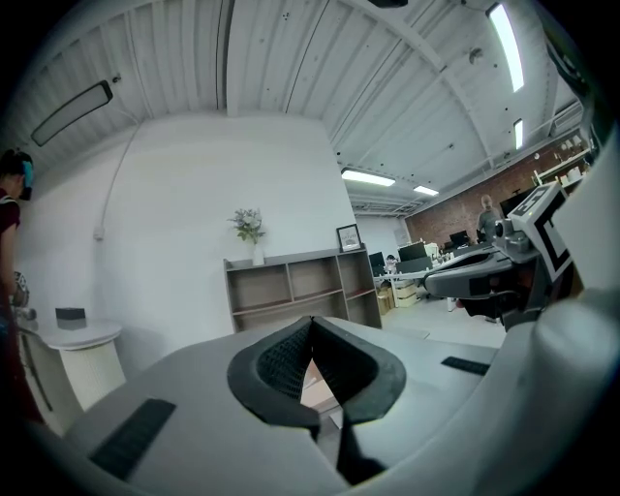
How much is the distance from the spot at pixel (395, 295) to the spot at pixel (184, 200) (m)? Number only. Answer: 4.10
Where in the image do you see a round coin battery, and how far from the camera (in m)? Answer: Not in view.
